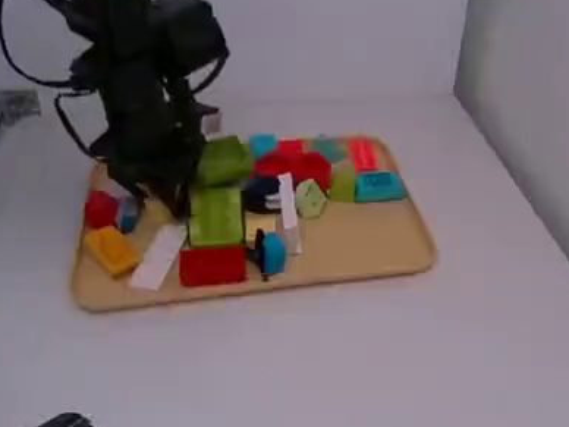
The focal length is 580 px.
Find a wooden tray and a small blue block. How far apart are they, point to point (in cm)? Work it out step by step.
Wooden tray: pixel (358, 241), depth ≈ 64.9 cm
Small blue block: pixel (374, 185), depth ≈ 70.1 cm
Difference across the image ≈ 6.9 cm
Depth difference = 70.1 - 64.9 = 5.2 cm
Distance = √(difference across the image² + depth difference²) = √(6.9² + 5.2²) = 8.6 cm
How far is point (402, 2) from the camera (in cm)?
82.9
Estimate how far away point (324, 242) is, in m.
0.645
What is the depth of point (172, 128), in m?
0.575
